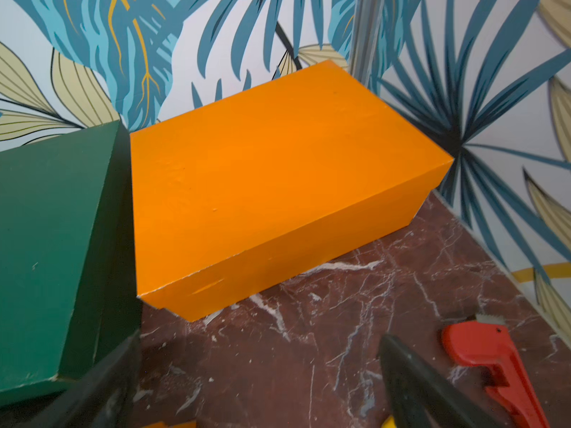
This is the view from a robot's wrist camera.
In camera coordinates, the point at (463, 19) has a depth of 32.4 centimetres.
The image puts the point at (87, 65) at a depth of 37.2 centimetres.
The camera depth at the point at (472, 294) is 31.3 centimetres.
